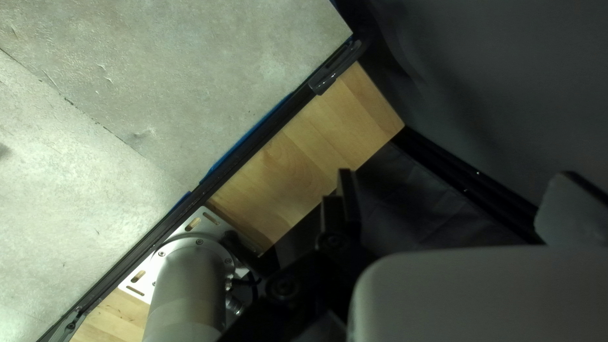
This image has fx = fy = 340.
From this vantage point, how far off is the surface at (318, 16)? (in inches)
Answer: 16.5 inches
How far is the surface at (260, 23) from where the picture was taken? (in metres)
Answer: 0.409 metres
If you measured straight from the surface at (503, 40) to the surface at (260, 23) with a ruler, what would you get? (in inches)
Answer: 10.4 inches
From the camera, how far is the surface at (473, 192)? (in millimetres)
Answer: 582 millimetres
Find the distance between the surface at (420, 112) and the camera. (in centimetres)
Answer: 66.2 centimetres
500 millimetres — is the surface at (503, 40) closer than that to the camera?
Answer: yes
